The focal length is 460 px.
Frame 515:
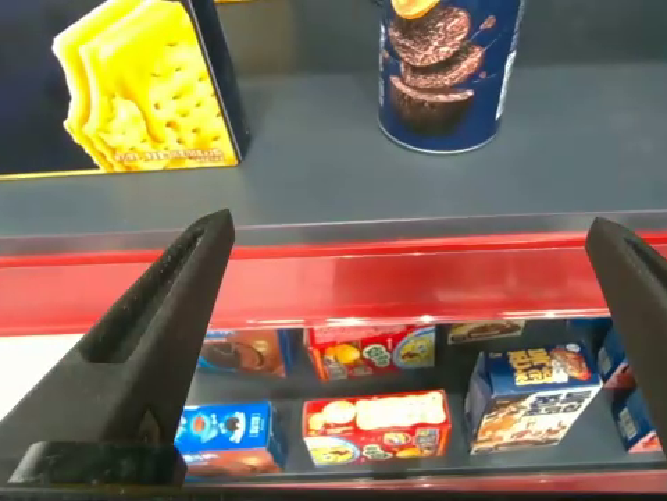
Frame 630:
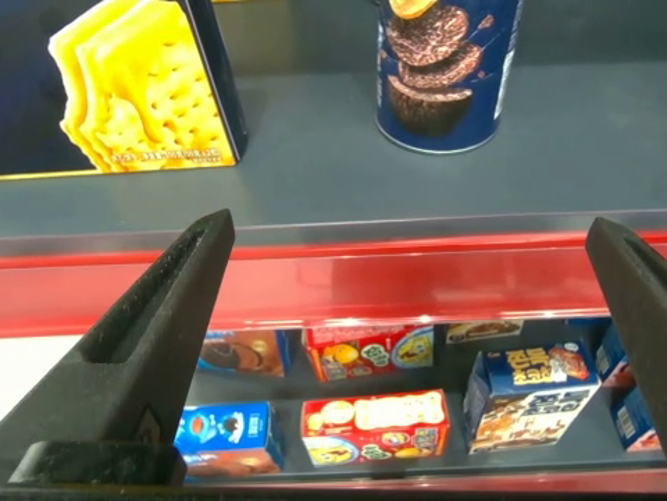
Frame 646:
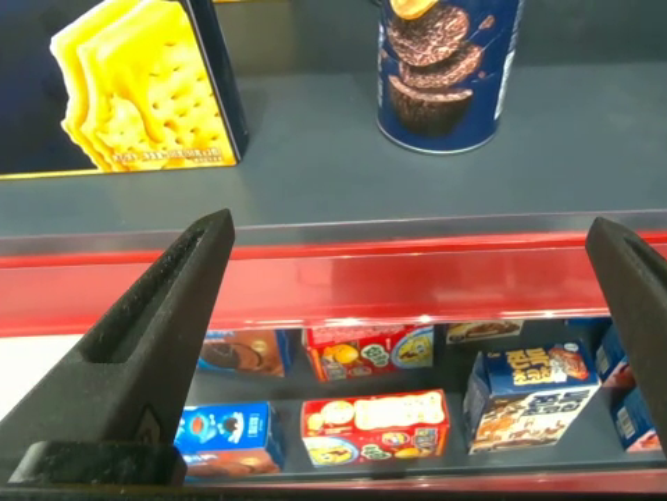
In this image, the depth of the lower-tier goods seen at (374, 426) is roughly 41.1 centimeters.
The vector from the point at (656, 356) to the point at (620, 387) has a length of 51.0 centimeters.
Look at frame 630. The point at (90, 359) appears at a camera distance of 8.3 centimeters.
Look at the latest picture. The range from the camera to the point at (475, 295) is 21.5 centimeters.
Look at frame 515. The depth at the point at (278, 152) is 24.9 centimeters.
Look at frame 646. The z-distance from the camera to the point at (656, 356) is 8.8 centimeters.
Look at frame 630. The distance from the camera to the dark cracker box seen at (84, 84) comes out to 21.5 centimeters.
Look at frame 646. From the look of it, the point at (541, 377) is 36.8 centimeters from the camera.
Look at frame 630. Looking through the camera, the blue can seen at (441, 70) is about 20.5 centimeters away.
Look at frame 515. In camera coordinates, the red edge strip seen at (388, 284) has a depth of 21.5 centimeters.
